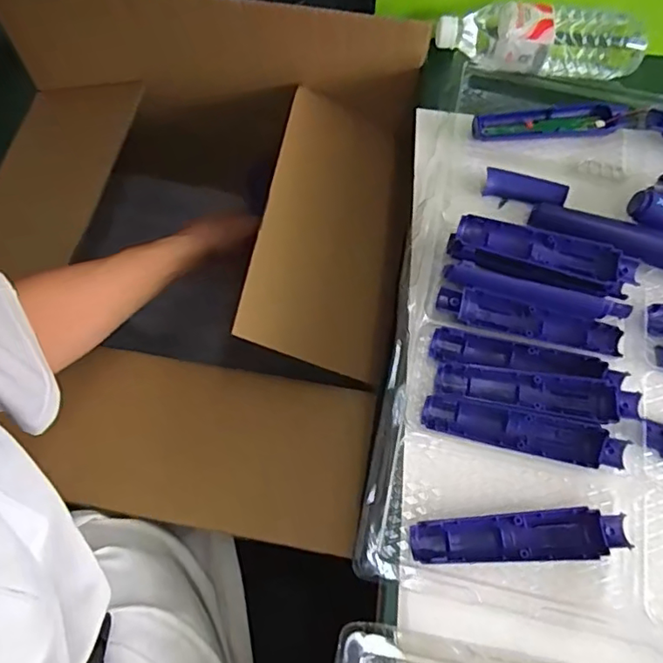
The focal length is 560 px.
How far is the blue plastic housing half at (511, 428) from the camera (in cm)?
47.2
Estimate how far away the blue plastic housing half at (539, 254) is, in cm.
52.9
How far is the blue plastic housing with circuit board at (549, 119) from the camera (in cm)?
60.3
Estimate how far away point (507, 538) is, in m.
0.433
